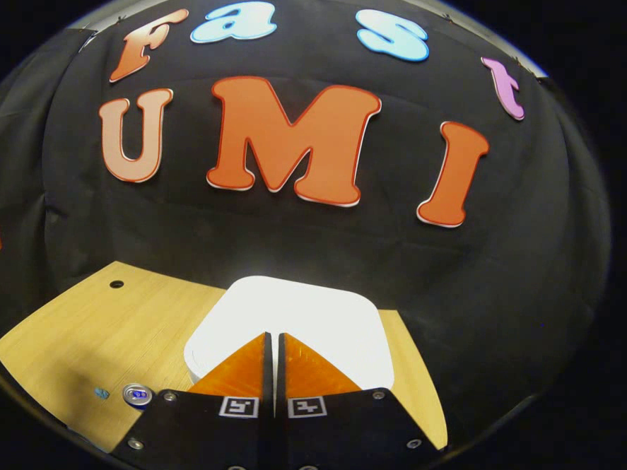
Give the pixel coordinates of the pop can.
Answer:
[137,394]

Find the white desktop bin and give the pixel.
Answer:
(306, 316)

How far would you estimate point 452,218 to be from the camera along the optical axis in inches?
19.86

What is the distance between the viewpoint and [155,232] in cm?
53.9

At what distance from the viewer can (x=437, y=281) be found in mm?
594

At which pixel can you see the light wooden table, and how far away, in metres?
(101, 330), 0.326 metres

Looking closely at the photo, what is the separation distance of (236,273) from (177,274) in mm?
216

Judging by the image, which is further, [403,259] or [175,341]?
[403,259]

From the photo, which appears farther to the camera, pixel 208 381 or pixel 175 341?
pixel 175 341

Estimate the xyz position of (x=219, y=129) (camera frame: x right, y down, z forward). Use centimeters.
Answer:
(-19.8, -27.0, 42.1)

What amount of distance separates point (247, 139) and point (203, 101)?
6.38 inches

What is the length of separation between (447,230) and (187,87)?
75.8cm

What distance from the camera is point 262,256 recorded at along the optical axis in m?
0.566

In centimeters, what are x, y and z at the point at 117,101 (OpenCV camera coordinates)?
(-52.5, -45.0, 34.1)

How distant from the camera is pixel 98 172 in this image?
421 mm

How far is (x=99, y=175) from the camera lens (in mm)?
426

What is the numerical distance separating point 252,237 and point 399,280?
16.51 inches

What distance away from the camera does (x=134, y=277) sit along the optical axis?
22.63 inches

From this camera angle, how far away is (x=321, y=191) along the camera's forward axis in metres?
0.481

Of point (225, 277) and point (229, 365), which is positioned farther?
point (225, 277)
